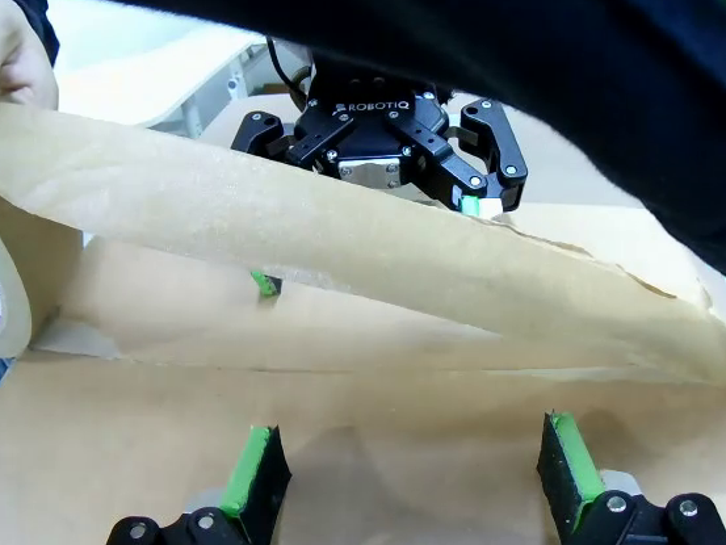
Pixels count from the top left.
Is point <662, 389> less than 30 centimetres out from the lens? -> yes
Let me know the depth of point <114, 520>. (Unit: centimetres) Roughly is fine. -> about 13 centimetres
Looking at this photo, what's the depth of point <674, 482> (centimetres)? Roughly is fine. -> about 12 centimetres
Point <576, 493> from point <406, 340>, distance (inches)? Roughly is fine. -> about 5 inches
